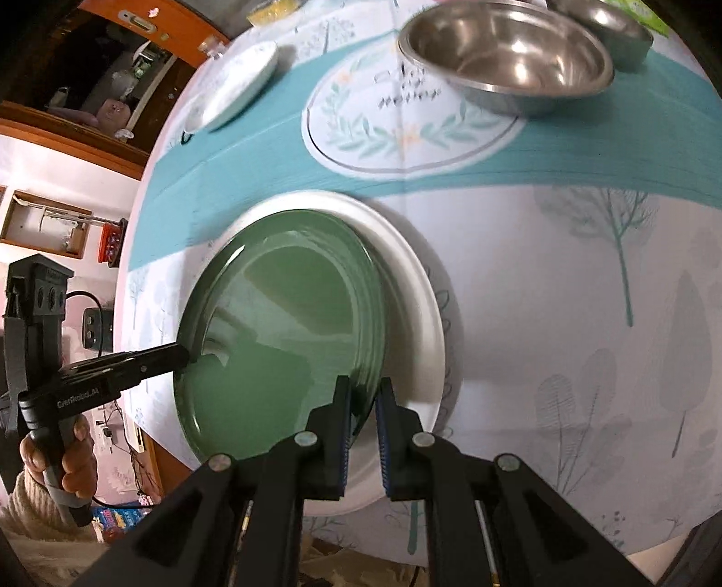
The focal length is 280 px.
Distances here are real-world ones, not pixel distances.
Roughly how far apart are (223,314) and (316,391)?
9.5 centimetres

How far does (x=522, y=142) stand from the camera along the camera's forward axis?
0.455ft

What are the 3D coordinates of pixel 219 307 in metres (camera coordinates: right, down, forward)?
(-0.104, 0.009, 0.186)

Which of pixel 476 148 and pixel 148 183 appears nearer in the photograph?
pixel 476 148

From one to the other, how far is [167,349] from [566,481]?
282 mm

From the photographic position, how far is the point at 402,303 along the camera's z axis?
0.14 metres

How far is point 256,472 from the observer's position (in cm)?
6.2

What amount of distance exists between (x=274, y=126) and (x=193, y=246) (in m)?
0.15

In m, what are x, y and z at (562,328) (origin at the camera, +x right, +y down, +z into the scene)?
(0.105, 0.016, 0.118)

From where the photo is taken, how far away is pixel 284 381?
0.485 ft

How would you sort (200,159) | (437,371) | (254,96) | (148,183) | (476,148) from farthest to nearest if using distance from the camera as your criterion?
(148,183), (200,159), (254,96), (476,148), (437,371)

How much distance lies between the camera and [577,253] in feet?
0.39

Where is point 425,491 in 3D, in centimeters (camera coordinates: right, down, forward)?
(1.7, 5.2, 5.9)

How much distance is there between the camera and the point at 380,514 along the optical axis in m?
0.14

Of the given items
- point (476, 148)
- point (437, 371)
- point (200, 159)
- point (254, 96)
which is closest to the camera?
point (437, 371)

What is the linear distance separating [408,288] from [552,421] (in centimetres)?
10.8

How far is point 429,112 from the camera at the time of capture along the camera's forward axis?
16.9cm

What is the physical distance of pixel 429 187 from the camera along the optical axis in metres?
0.16

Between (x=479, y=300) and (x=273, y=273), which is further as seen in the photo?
(x=273, y=273)

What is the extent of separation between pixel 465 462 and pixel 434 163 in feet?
0.54

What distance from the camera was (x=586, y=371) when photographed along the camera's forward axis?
108mm

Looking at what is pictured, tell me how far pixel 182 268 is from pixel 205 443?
19.4 cm
